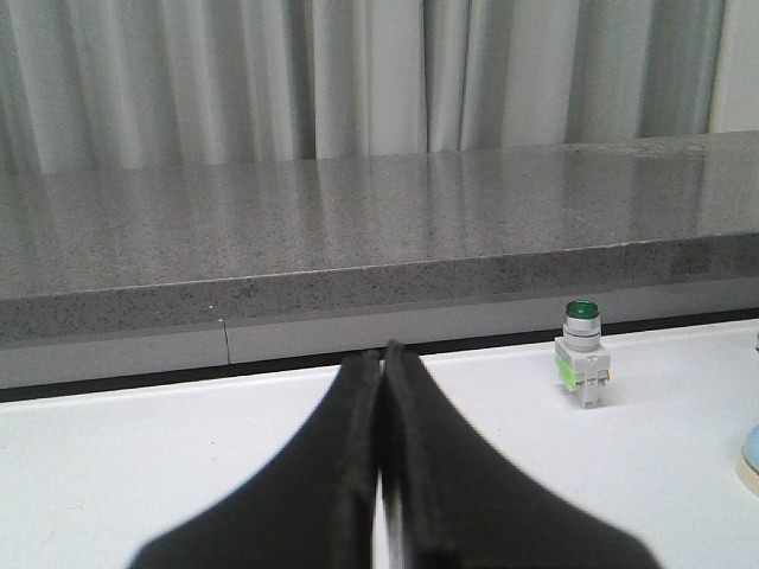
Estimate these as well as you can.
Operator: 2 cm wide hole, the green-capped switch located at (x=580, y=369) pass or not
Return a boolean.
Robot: False
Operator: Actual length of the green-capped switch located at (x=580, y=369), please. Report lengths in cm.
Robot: 8.5 cm.
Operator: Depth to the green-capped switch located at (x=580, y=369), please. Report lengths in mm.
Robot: 449 mm.
